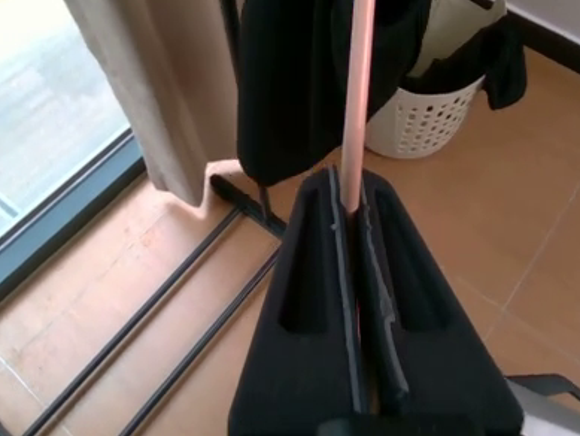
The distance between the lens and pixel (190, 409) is 3.5 ft.
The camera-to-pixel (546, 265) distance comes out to 4.0 ft.
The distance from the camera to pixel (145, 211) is 4.2 ft.
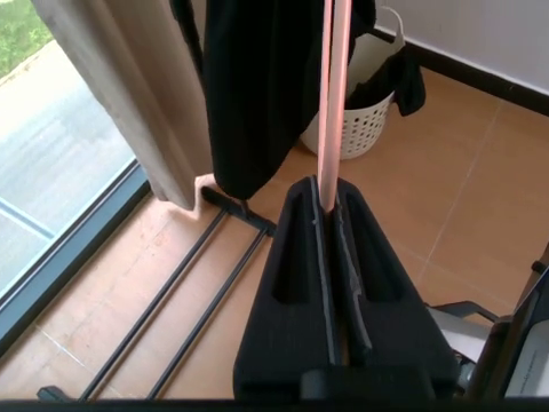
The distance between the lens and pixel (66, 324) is 3.8 ft.
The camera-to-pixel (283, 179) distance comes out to 4.4 ft.
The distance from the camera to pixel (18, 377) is 3.6 ft.
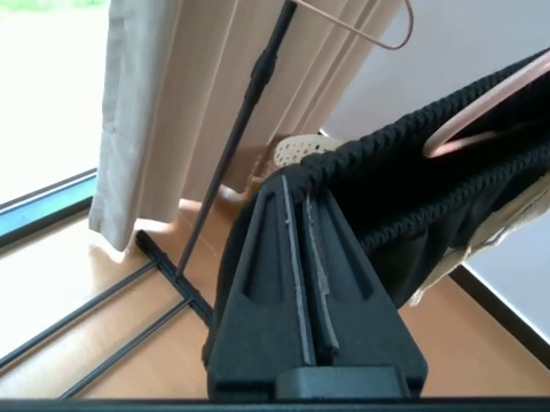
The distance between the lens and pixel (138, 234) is 3.9 ft.
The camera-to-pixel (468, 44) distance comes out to 4.4 ft.
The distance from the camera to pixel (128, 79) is 2.2 ft.
